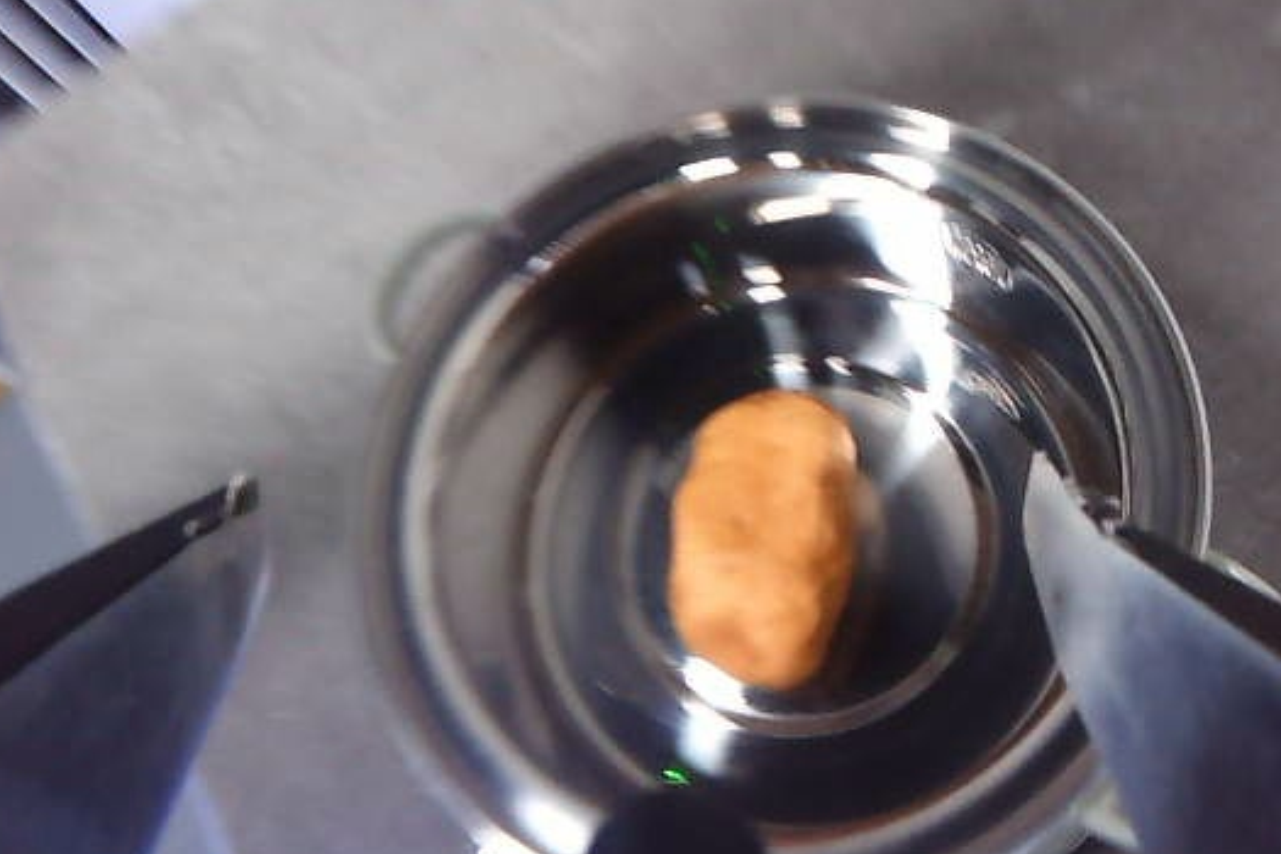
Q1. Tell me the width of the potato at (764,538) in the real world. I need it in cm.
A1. My estimate is 6 cm.

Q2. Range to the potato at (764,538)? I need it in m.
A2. Roughly 0.32 m.

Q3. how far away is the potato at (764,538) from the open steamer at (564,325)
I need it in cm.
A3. The distance is about 11 cm.

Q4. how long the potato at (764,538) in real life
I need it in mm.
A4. Around 90 mm, longest side.

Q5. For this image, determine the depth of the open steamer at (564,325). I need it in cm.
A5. The open steamer at (564,325) sits about 39 cm away.

